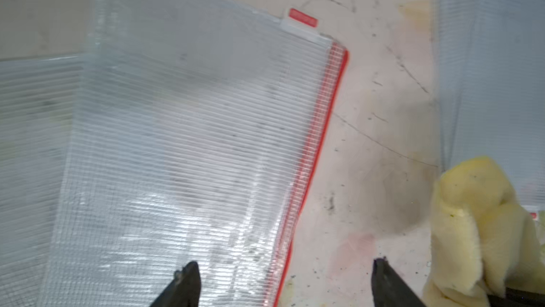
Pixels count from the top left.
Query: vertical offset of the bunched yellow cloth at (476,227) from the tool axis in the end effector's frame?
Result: 2.4 centimeters down
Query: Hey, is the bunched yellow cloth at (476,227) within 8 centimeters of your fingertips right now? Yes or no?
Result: No
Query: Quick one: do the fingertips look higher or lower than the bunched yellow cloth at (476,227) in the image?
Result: Lower
